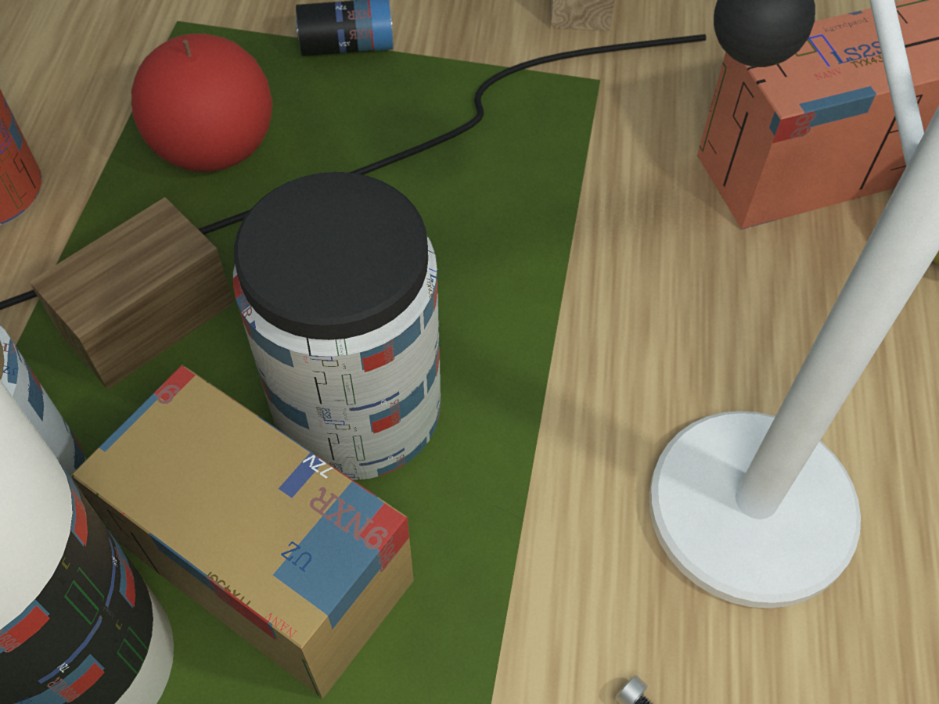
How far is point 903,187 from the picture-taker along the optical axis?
1.079 feet

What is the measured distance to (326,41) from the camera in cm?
69.0

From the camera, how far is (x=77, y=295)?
0.544 m

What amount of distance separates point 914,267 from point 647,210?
30.6cm

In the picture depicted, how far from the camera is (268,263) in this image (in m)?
0.439

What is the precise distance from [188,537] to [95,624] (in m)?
0.056

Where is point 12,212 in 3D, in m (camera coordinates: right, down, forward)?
(-0.270, -0.083, 0.627)

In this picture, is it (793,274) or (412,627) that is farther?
(793,274)

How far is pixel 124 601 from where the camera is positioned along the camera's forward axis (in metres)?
0.424

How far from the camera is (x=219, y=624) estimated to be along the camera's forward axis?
1.656 ft

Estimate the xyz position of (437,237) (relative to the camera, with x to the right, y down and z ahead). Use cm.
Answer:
(-1.9, -6.8, 63.0)

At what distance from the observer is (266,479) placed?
0.458 meters

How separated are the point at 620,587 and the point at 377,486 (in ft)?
0.433

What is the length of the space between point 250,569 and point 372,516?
5.4 cm

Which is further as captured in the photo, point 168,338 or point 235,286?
point 168,338

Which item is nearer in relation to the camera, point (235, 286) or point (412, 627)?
point (235, 286)

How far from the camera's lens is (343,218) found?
0.452 m
